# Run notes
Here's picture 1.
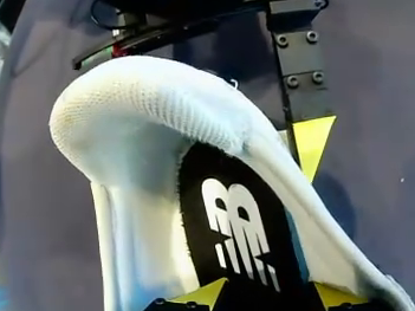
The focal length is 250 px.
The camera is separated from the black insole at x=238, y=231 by 10.7 cm.
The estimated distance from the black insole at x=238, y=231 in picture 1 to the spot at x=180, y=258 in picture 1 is 3.3 cm.
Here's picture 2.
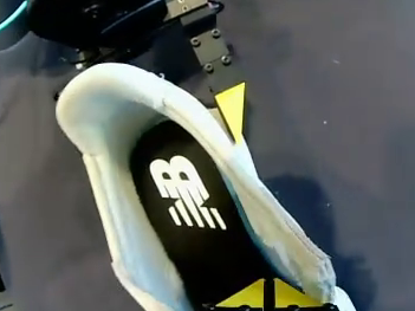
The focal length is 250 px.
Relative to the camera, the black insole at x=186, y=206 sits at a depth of 12.1 cm.
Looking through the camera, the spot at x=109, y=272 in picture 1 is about 9.0 cm away.
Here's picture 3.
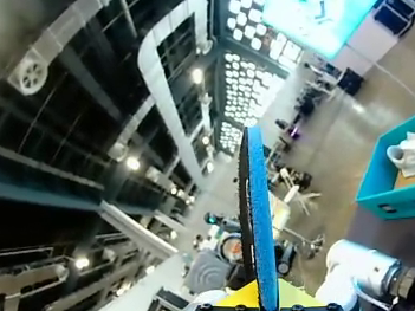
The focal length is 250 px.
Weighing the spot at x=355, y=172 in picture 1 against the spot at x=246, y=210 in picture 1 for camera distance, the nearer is the spot at x=246, y=210 in picture 1.
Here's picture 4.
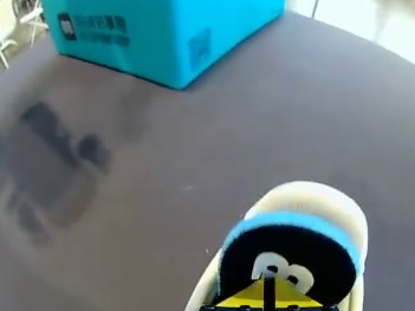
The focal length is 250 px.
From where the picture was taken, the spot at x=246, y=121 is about 25.7 cm away.
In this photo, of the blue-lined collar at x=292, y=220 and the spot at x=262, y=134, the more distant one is the spot at x=262, y=134.
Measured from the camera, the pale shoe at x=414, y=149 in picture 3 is 56.4 cm away.
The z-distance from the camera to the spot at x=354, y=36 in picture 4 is 37.8 cm.
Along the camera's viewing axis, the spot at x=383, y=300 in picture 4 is 13.7 cm out.
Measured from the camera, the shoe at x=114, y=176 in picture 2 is 12.1 cm away.
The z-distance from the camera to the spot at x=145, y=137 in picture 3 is 745.8 cm.
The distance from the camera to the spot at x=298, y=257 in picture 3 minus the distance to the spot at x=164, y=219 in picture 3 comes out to -441.7 cm.
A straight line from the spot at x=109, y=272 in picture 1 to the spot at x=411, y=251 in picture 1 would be 17.3 cm long.
